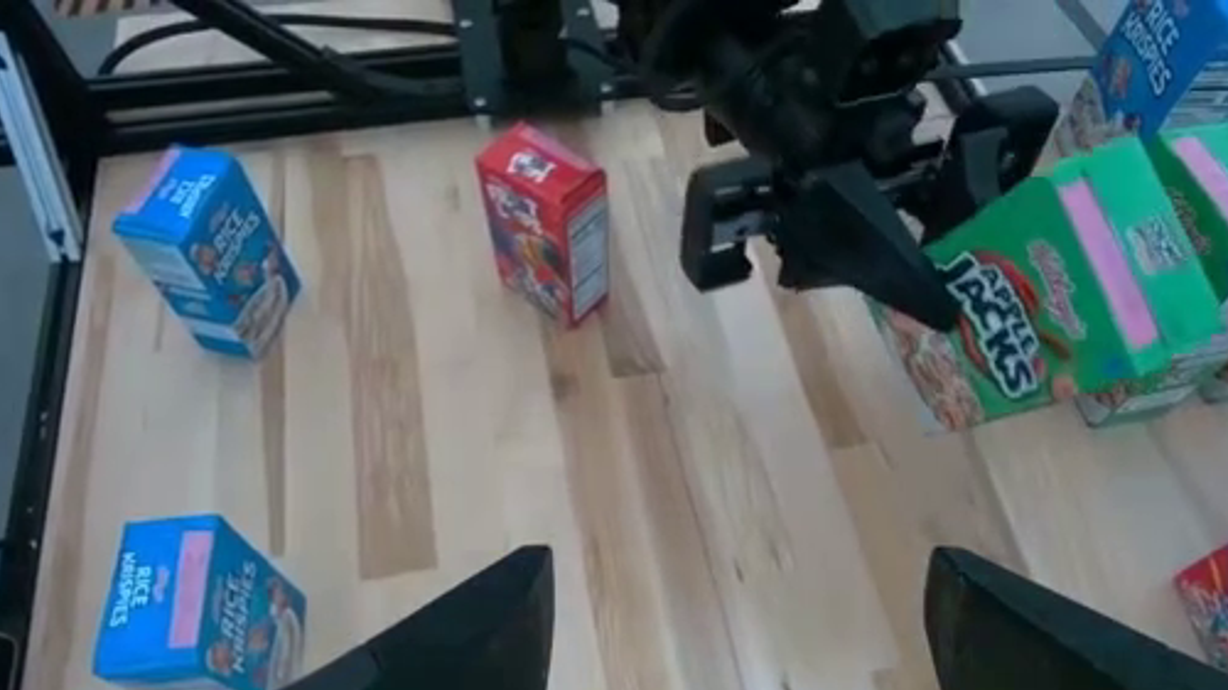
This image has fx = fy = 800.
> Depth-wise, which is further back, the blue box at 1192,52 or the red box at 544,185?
The red box.
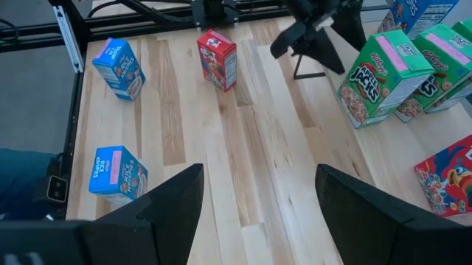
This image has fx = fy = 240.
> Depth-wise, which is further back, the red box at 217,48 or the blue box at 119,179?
The red box.
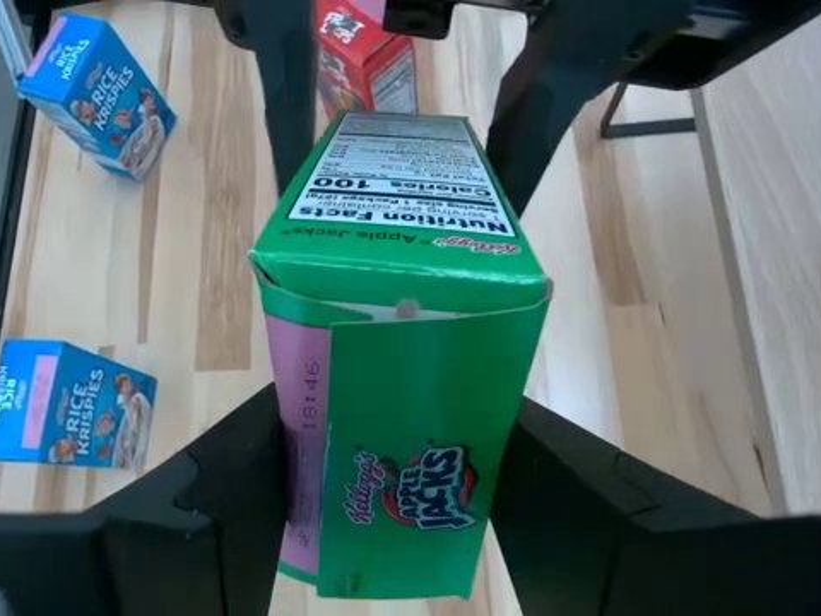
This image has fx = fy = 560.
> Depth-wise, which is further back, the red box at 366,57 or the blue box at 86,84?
The blue box.
